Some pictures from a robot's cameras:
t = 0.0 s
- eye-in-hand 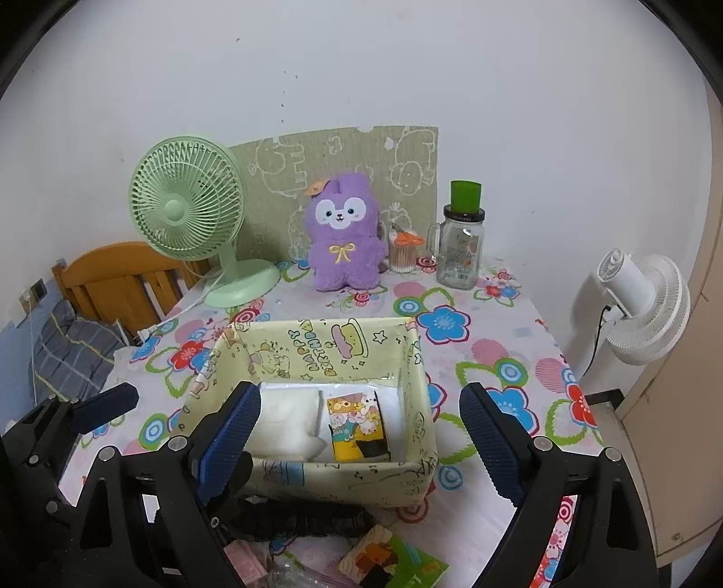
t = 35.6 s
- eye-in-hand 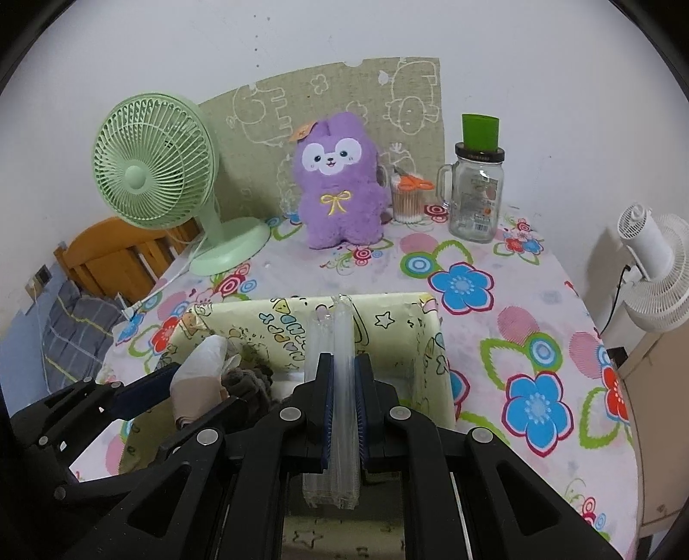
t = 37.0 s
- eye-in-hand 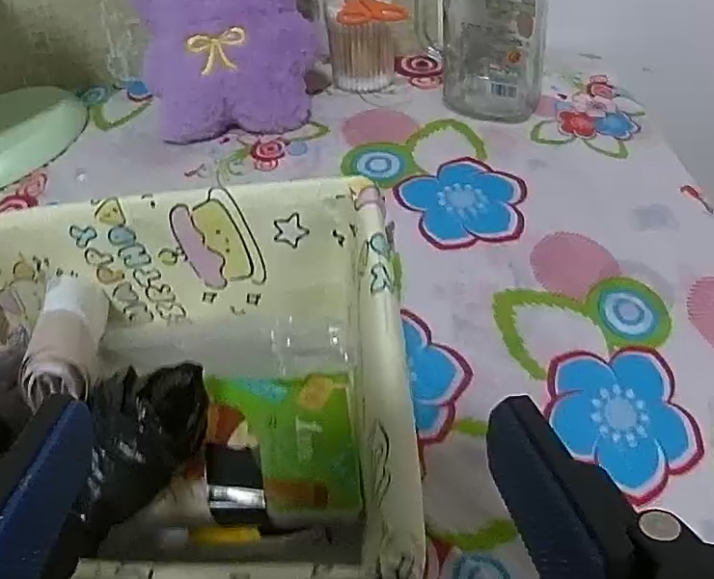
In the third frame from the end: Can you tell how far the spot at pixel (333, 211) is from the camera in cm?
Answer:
47.1
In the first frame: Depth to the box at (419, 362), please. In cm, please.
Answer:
21.8
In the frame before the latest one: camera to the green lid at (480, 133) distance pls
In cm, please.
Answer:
26.0
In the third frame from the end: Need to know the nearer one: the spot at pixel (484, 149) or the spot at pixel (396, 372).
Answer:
spot at pixel (396, 372)
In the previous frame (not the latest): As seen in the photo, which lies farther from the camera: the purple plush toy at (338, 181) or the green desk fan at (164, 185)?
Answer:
purple plush toy
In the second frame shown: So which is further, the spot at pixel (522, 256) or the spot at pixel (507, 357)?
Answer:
spot at pixel (522, 256)
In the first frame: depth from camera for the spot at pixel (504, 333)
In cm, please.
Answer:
37.4
